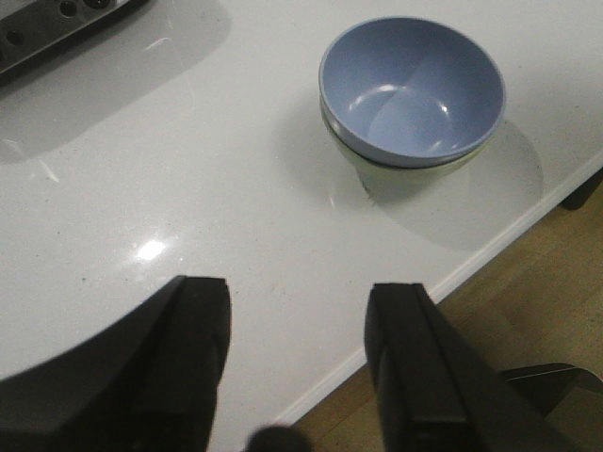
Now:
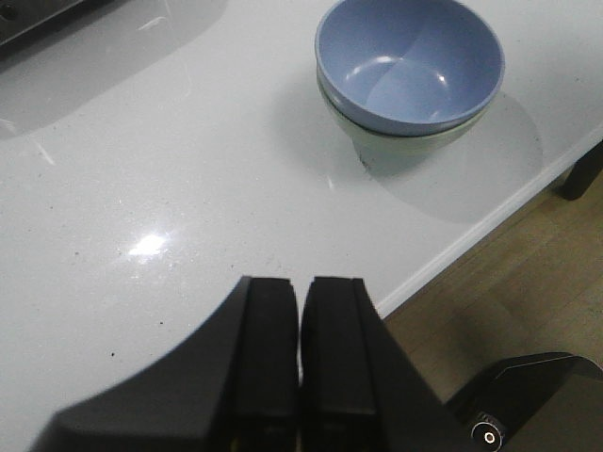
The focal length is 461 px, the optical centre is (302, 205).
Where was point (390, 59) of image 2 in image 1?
[392, 88]
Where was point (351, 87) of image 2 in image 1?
[354, 117]
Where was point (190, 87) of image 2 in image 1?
[195, 111]
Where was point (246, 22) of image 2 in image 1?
[250, 45]
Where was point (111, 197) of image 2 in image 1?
[117, 222]
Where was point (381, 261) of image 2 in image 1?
hidden
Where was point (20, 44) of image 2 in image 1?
[27, 67]
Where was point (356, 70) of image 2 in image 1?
[359, 99]
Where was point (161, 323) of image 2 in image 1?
hidden
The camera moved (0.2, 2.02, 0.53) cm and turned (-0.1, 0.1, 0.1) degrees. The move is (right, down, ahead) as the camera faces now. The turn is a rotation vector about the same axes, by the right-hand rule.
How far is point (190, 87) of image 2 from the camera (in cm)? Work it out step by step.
In image 1: (195, 111)
Lens distortion: small
Without the rotation = (195, 111) rotated by (0.1, -0.1, -0.1) degrees = (194, 110)
Disparity in y = 110 - 87 = 23 px
Pixels from centre = 110 - 205 = -95 px
Depth = (focal length * move down - pixels from centre * move ahead) / disparity = (461 * 2.02 - (-95) * 0.53) / 23 = (931.22 - (-50.35)) / 23 = 981.57 / 23 = 42.7 cm
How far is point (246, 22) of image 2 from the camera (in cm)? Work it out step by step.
In image 1: (250, 45)
Lens distortion: small
Without the rotation = (250, 45) rotated by (0.1, -0.1, -0.1) degrees = (249, 44)
Disparity in y = 44 - 22 = 22 px
Pixels from centre = 44 - 205 = -161 px
Depth = (focal length * move down - pixels from centre * move ahead) / disparity = (461 * 2.02 - (-161) * 0.53) / 22 = (931.22 - (-85.33)) / 22 = 1016.55 / 22 = 46.2 cm
